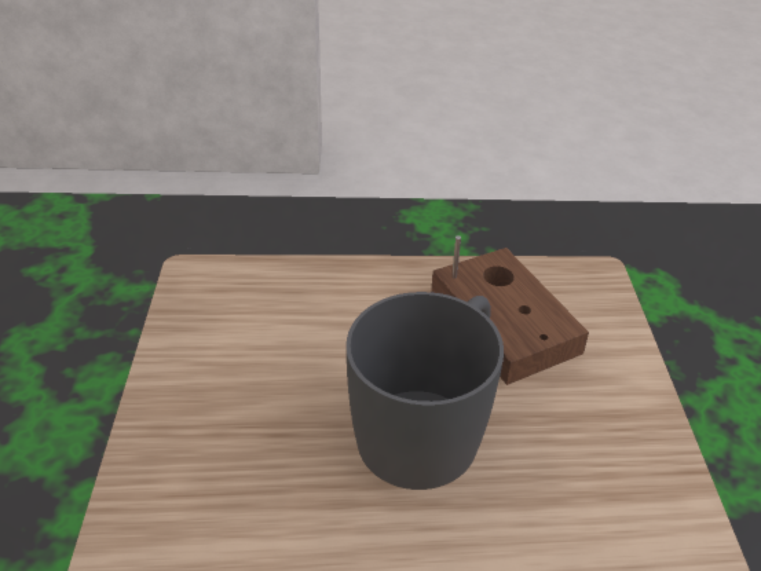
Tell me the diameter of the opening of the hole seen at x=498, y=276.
~2.4 centimetres
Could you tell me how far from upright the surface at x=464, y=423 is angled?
~2°
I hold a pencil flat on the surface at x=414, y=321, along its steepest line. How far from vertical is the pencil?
~2°
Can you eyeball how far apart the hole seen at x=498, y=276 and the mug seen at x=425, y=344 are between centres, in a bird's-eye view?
~14.8 centimetres
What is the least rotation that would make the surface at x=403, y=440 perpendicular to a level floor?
~3°
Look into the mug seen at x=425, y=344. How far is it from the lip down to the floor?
~8.1 centimetres
